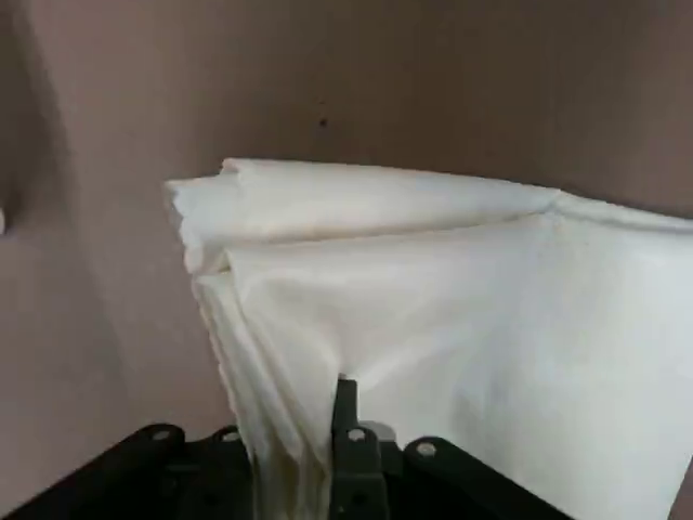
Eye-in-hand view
Prompt: I'd like to know how much farther the spot at pixel [10, 366] is than the spot at pixel [353, 447] from where the camera is. (in centimetres) Roughly is fine. Reply in plain English.
Response: By about 14 cm.

Prompt: In terms of distance to the camera, which is greater: the spot at pixel [493, 102] or the spot at pixel [449, 210]? Reply in plain English.
Response: Probably the spot at pixel [493, 102].

Prompt: What's the z-distance of the spot at pixel [22, 193] from the camera, in centimetres? Roughly is fine. Reply in plain English.
Response: That's 22 cm.

Prompt: Judge whether the spot at pixel [44, 419] lies more than 10 cm away from the camera. Write 1 for yes and 0 for no.
Response: 1

Prompt: The spot at pixel [257, 261] is how far from the camera, in centimetres? Roughly is fine. Reply in plain English.
Response: Maybe 12 cm.

Prompt: Checking: how far is the spot at pixel [493, 102] from the spot at pixel [44, 419], in centimetres? Roughly is fine. Reply in plain English.
Response: About 32 cm apart.

